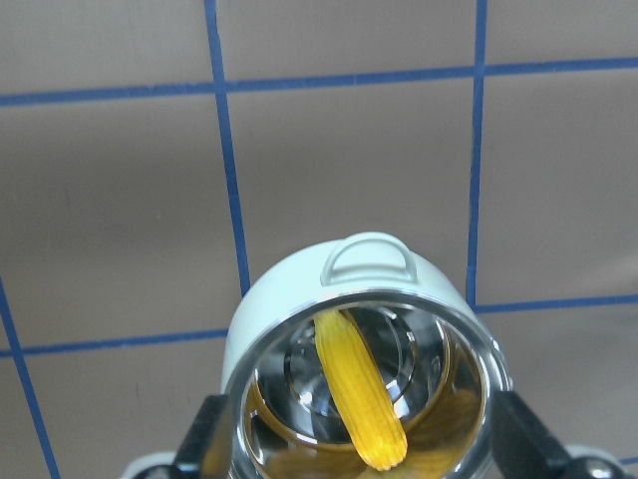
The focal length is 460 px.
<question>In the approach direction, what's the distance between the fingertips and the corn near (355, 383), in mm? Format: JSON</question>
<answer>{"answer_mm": 243}</answer>
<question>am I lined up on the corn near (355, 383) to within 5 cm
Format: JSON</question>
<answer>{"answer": false}</answer>
